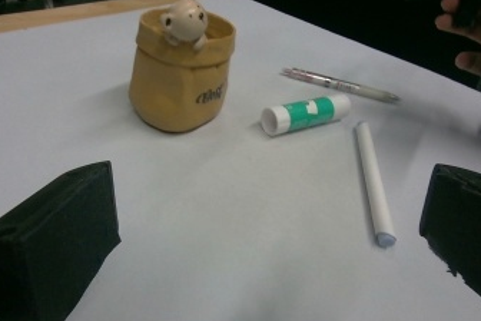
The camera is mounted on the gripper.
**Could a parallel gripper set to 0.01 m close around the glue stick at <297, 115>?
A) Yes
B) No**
B

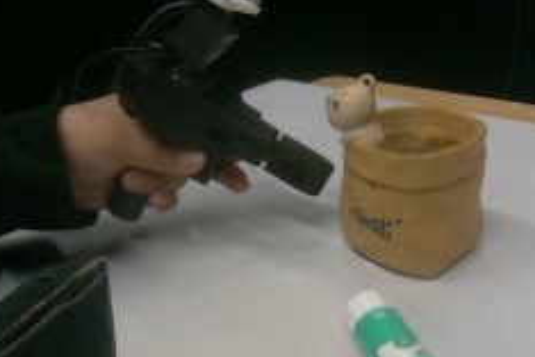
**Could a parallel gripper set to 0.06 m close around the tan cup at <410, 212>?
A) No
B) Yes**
A

